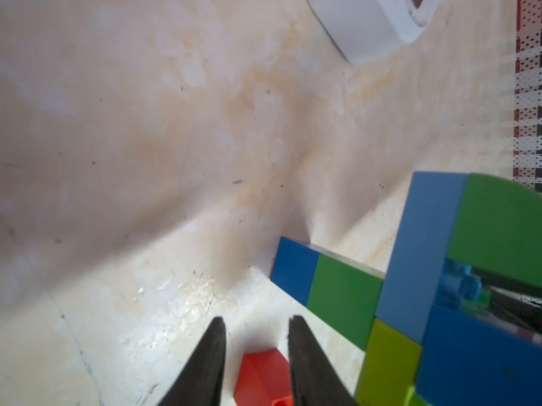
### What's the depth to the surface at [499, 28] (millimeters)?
327 mm

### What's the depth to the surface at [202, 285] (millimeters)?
140 mm

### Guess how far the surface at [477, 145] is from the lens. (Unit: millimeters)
339 mm

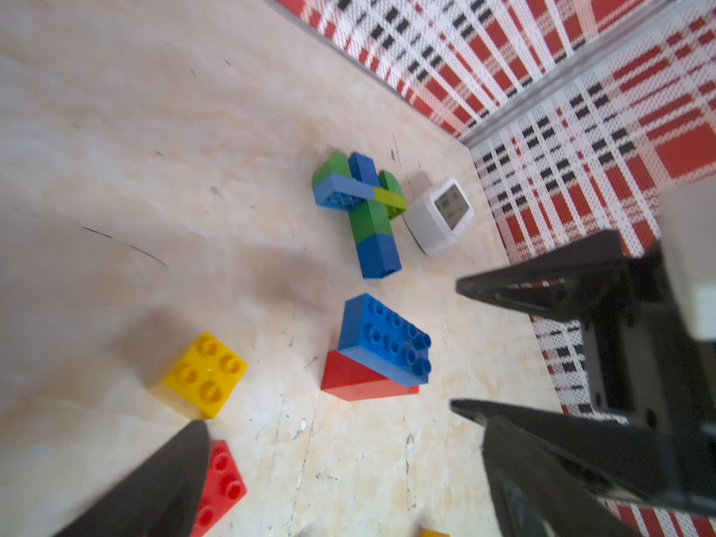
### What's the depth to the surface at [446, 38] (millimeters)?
574 mm

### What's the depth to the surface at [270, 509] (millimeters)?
197 mm

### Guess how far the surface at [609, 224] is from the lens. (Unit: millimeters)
632 mm

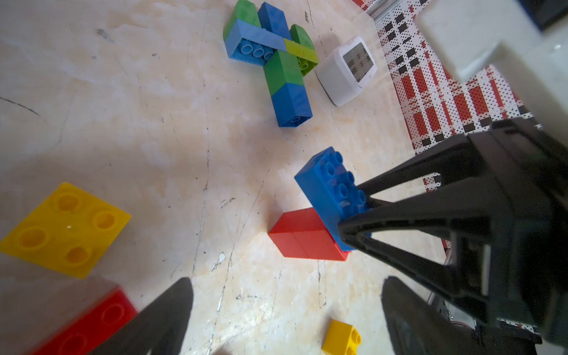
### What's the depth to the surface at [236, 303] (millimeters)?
169 mm

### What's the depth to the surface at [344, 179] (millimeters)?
139 mm

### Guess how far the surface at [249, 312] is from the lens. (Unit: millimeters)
175 mm

